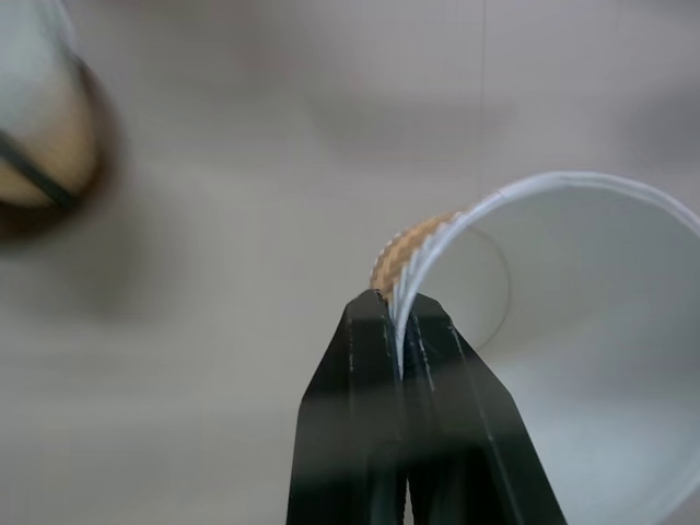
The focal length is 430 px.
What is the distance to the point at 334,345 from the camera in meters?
0.07

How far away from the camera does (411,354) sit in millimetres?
68

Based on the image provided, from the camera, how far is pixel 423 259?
3.05 inches

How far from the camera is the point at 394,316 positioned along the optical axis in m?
0.07
